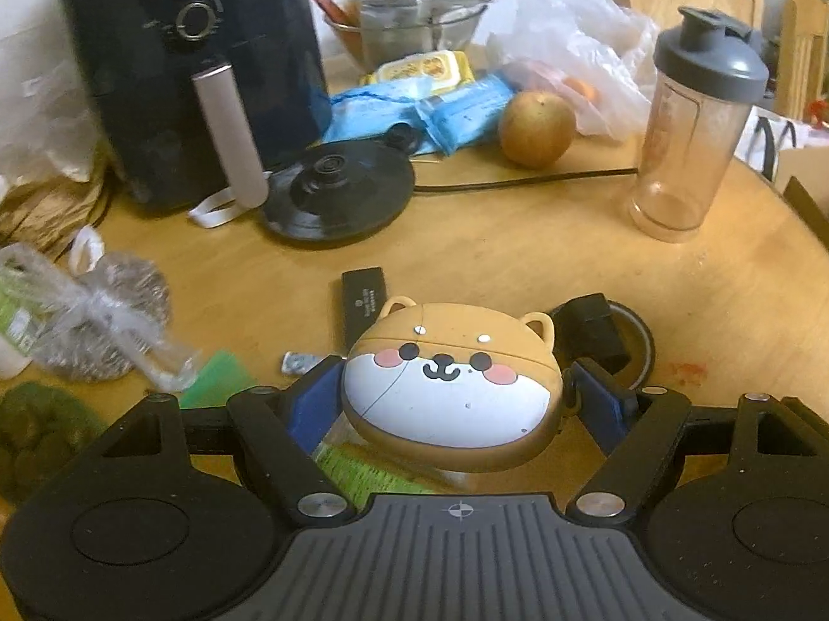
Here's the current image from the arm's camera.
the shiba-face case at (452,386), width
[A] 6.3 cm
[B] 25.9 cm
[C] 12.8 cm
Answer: [A]
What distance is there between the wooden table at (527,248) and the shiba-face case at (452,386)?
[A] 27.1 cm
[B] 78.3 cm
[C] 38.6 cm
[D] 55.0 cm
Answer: [A]
